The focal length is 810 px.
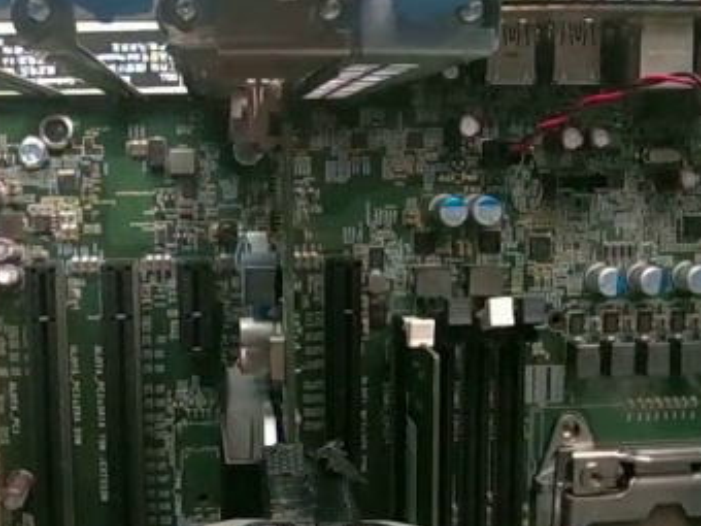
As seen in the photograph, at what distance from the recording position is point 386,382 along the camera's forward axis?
0.236 m

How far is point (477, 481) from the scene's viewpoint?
24.2cm

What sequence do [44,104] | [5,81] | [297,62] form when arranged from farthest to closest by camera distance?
1. [44,104]
2. [5,81]
3. [297,62]

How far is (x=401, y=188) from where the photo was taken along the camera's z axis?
230mm

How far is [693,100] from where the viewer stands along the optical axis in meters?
0.216

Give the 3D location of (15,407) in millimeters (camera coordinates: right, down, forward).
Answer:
(-93, 40, 219)

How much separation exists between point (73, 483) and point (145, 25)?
156mm

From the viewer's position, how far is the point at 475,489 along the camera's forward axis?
0.242 meters

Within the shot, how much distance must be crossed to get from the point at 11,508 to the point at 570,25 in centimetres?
19.7

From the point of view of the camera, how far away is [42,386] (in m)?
0.218

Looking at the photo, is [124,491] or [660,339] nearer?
[124,491]

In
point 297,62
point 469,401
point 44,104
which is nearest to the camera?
point 297,62

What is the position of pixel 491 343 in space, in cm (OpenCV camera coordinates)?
(3.9, 2.2, 23.4)

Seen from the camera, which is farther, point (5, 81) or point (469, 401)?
point (469, 401)

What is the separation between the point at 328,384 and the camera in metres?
0.232

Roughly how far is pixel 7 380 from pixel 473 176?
0.142 metres

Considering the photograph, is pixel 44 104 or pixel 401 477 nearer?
pixel 44 104

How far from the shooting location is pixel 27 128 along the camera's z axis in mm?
212

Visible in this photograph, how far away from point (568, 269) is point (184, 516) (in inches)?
5.15

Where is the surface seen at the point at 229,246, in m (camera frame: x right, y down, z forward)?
(-0.034, -0.005, 0.224)

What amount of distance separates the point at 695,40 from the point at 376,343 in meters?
0.116

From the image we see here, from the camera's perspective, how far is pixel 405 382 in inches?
9.04

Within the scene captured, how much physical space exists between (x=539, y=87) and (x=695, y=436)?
0.114m
